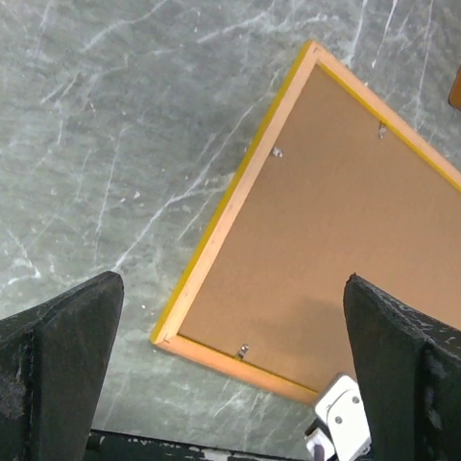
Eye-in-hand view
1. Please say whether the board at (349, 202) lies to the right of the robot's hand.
Yes
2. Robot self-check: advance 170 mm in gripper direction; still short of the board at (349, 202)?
Yes
